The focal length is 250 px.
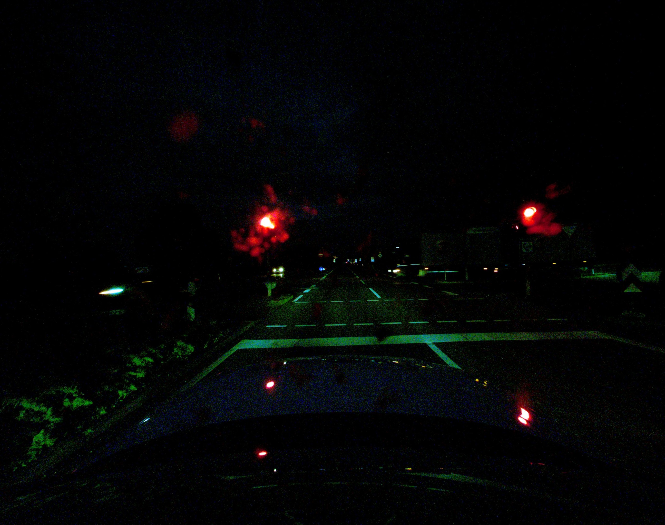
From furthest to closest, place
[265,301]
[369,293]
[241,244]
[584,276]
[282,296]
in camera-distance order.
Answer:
[241,244] > [584,276] > [369,293] > [282,296] > [265,301]

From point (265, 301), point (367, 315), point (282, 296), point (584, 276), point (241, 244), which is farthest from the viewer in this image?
point (241, 244)

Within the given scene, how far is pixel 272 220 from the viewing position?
11025mm

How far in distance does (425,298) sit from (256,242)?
750 centimetres

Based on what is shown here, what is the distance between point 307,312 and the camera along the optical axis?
7789mm

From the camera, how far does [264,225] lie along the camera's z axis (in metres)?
10.5

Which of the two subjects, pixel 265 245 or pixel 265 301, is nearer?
pixel 265 301

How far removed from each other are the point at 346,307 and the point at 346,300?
165cm

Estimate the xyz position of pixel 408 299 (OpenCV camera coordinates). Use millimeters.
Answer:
(2902, 1524, 10100)

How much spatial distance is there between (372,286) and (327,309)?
7.88 meters

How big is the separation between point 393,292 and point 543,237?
18.9m

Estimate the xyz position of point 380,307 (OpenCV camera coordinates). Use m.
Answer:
(1.44, 1.52, 8.21)

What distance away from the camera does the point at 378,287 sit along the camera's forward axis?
15158 mm

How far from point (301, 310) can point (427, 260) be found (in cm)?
1646

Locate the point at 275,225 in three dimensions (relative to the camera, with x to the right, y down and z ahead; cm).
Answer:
(-268, -150, 1084)

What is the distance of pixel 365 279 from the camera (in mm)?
21761

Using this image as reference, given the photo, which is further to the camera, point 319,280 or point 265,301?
point 319,280

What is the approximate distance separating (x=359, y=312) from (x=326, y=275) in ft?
73.4

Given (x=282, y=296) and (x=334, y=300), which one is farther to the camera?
(x=282, y=296)

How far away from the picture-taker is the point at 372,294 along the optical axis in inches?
454

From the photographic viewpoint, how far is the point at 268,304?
9.14 metres

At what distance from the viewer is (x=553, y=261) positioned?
74.2 ft

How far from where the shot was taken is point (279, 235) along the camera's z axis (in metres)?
11.0
